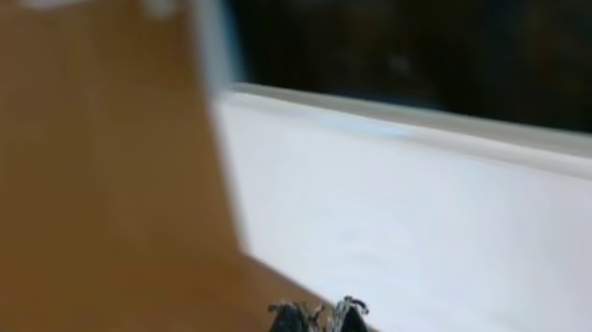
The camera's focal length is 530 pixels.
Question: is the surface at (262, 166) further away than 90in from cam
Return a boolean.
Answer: False

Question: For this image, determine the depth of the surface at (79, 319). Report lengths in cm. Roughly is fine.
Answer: About 96cm

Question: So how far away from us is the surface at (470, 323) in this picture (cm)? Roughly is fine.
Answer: About 68cm

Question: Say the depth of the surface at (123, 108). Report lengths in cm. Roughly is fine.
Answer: About 94cm

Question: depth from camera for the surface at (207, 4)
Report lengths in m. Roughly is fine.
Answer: About 1.00m

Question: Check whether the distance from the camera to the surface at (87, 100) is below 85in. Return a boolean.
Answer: True

